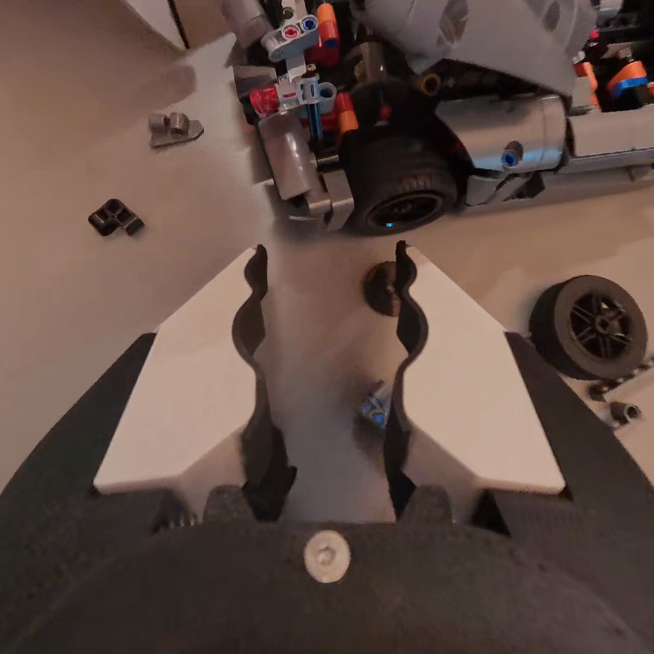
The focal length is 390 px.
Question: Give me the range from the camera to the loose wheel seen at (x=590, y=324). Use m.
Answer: 0.157

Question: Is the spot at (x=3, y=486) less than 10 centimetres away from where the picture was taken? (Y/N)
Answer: N

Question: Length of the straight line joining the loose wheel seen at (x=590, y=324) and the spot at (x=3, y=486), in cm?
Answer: 23.4

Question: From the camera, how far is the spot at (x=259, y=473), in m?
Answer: 0.081

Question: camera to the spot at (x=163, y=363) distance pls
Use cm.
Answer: 8.4

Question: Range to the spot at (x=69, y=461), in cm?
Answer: 6.7

